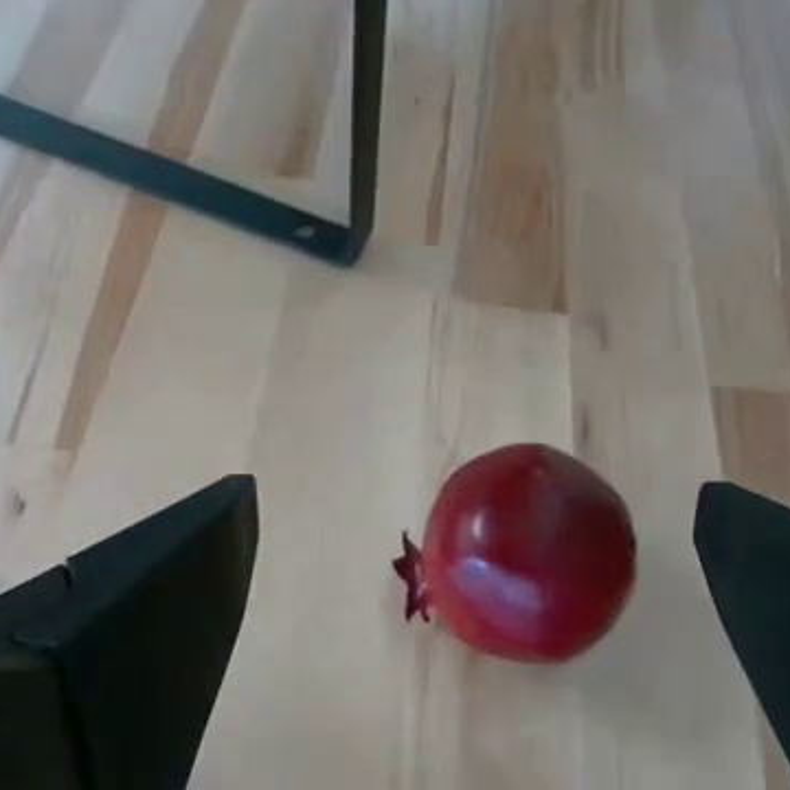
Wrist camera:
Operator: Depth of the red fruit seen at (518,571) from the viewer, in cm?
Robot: It's roughly 14 cm from the lens.
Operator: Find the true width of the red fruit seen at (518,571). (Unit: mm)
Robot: roughly 45 mm
